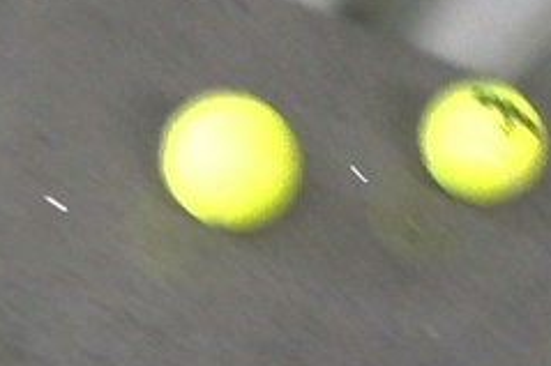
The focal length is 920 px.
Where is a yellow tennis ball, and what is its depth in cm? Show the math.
Position in the image: (231, 153)
Endpoints: (179, 108), (281, 211)
Size in pixels = √((281 - 179)² + (211 - 108)²) = 145 px
Physical size ≈ 7.7 cm
Distance = focal length × physical size / size in pixels = 920 × 7.7 / 145 = 48.9 cm
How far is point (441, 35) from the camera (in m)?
0.623
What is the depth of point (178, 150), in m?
0.469
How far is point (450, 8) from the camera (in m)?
0.603
